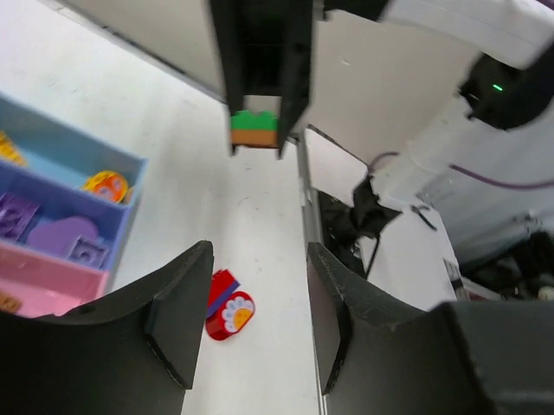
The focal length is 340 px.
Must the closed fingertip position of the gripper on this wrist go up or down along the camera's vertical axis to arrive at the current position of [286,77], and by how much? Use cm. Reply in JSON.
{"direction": "up", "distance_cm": 11.5}

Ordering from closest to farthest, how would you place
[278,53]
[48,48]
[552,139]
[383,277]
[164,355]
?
[164,355]
[278,53]
[48,48]
[383,277]
[552,139]

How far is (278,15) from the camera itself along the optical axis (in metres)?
0.254

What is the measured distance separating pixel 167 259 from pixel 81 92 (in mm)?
276

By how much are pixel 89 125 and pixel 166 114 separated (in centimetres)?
13.8

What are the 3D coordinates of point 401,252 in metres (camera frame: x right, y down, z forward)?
(0.322, 0.102, 0.835)

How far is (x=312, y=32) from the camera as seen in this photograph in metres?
0.240

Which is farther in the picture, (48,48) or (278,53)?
(48,48)

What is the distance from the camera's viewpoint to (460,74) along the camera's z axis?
0.740m

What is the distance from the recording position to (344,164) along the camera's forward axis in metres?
0.873

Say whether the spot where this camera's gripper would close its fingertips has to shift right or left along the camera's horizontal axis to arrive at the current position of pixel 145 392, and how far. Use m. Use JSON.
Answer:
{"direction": "left", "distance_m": 0.023}

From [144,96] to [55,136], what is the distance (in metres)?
0.220

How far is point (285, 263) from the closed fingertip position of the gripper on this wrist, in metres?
0.423

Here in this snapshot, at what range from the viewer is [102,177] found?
0.397m

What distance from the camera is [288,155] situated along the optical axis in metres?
0.745

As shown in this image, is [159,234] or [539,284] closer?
[159,234]

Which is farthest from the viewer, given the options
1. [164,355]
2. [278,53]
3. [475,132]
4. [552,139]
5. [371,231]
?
[552,139]

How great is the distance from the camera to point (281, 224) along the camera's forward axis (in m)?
0.612

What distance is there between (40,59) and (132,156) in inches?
9.18

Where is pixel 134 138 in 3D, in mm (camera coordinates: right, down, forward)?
(-202, -107, 502)

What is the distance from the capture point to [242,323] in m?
0.419

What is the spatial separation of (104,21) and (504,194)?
127.8 cm

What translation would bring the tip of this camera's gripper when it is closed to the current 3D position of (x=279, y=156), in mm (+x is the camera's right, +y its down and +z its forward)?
(12, -59, 121)

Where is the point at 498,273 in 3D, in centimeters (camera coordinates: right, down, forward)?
(150.1, 41.5, 221.6)

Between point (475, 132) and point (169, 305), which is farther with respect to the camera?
point (475, 132)

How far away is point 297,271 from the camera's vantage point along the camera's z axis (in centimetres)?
57.6

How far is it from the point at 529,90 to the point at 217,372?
481 mm
